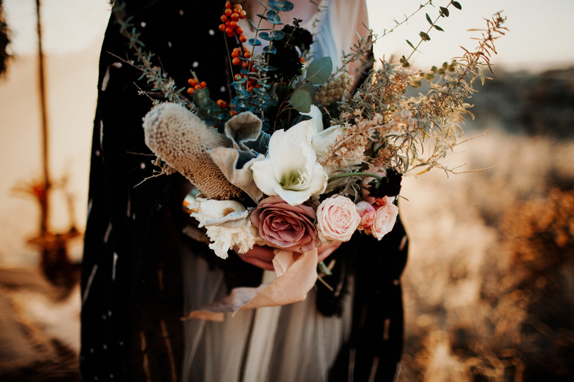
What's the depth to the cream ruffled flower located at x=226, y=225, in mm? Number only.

397

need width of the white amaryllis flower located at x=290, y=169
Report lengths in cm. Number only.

8.0

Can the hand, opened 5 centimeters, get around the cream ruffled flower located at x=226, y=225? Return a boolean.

false

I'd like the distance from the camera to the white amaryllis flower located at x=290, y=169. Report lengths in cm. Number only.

39.8

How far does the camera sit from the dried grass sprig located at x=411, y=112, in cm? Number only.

44.6

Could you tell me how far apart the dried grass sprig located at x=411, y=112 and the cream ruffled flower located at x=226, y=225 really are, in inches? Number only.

11.2

